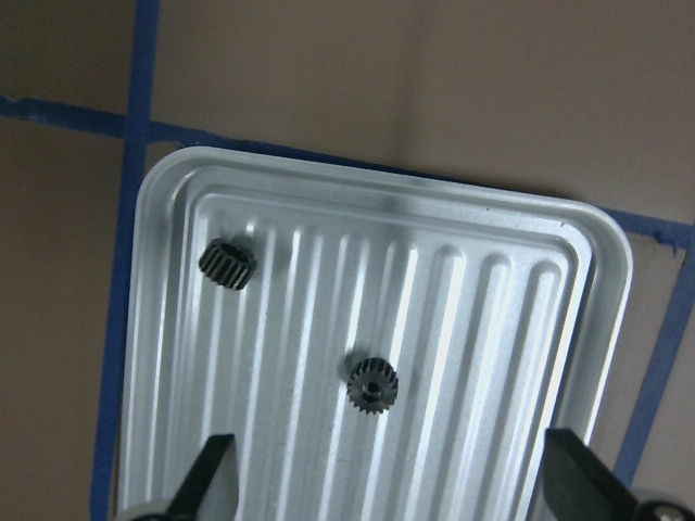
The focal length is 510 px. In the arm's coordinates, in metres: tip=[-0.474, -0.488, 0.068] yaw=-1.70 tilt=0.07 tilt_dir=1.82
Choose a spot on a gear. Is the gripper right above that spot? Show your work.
Gear: pixel (374, 385)
Going straight down, the gripper lands at: (386, 380)
Gap right in the image: about -0.005 m
Gap up in the image: about -0.005 m
Image right, in the arm's axes = (cos(yaw), sin(yaw)) = (cos(-1.70), sin(-1.70)) = (-0.129, -0.992)
Image up, in the arm's axes = (-sin(yaw), cos(yaw)) = (0.992, -0.129)
Move = gap right * image right + gap up * image up = -0.005 * (-0.129, -0.992) + (-0.005) * (0.992, -0.129) = (-0.004, 0.006) m
Target = tip + move = (-0.474, -0.488) + (-0.004, 0.006) = (-0.478, -0.482) m
Distance to move = sqrt((-0.004)^2 + 0.006^2) = 0.007 m
Lined up (within 0.02 m)? 0.007 < 0.02, so yes
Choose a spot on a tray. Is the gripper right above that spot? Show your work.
Tray: pixel (604, 283)
Going straight down, the gripper lands at: (386, 380)
Gap right in the image: about 0.090 m
Gap up in the image: about 0.038 m
Image right, in the arm's axes = (cos(yaw), sin(yaw)) = (cos(-1.70), sin(-1.70)) = (-0.129, -0.992)
Image up, in the arm's axes = (-sin(yaw), cos(yaw)) = (0.992, -0.129)
Move = gap right * image right + gap up * image up = 0.090 * (-0.129, -0.992) + 0.038 * (0.992, -0.129) = (0.026, -0.094) m
Target = tip + move = (-0.474, -0.488) + (0.026, -0.094) = (-0.448, -0.582) m
Distance to move = sqrt(0.026^2 + (-0.094)^2) = 0.098 m
Lined up (within 0.02 m)? 0.098 >= 0.02, so no
